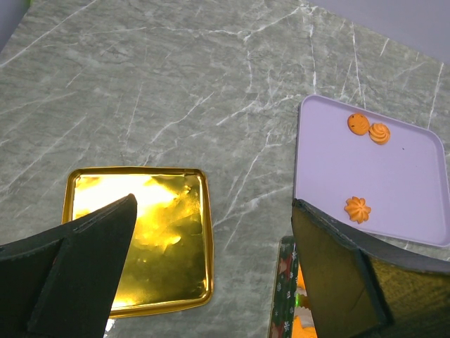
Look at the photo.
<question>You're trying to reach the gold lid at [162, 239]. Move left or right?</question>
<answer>Left</answer>
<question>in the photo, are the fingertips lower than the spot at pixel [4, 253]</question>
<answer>No</answer>
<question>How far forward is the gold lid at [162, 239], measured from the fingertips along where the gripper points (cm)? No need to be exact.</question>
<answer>7 cm</answer>
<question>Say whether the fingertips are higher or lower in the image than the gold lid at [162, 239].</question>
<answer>Higher</answer>
